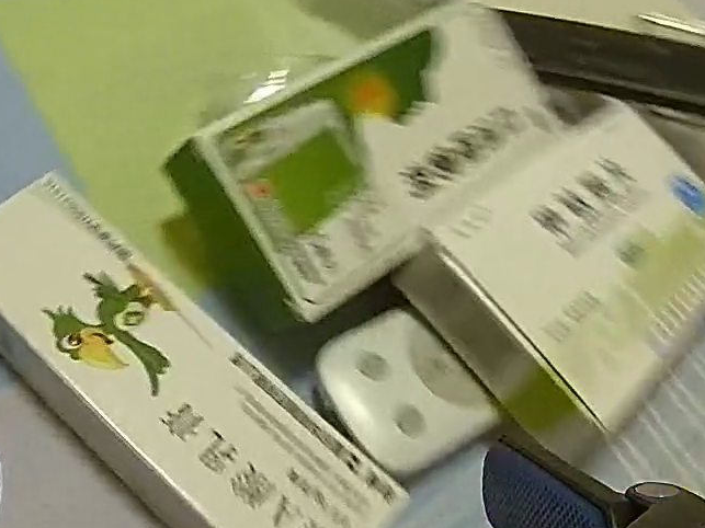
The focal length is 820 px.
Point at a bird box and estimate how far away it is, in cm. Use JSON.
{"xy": [170, 387], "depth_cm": 18.2}
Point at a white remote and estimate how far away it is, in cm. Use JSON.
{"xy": [400, 387], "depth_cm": 20.4}
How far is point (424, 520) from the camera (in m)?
0.20
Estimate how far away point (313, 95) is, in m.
0.21
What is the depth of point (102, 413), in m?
0.18
